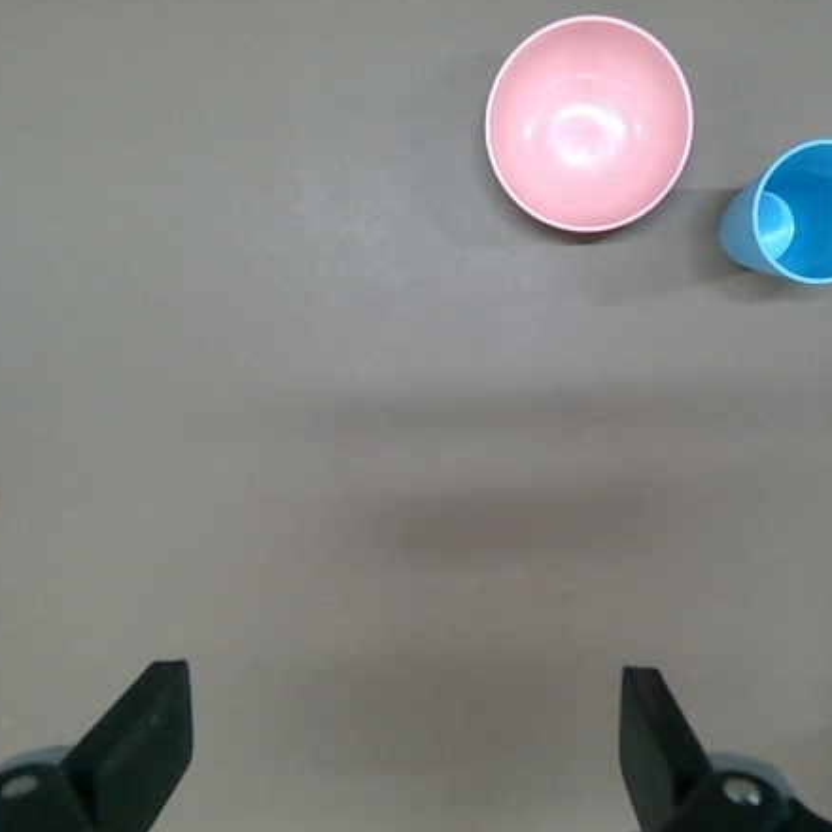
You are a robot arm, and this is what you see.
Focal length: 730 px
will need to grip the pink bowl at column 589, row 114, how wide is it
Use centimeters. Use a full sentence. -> The real width of the pink bowl at column 589, row 114 is roughly 13.4 cm.
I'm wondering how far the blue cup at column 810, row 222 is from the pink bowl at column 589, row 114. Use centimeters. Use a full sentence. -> The 3D distance between the pink bowl at column 589, row 114 and the blue cup at column 810, row 222 comes to 17.1 cm.
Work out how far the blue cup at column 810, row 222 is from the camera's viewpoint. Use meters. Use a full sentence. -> Measured from the camera, the blue cup at column 810, row 222 is 0.504 m away.
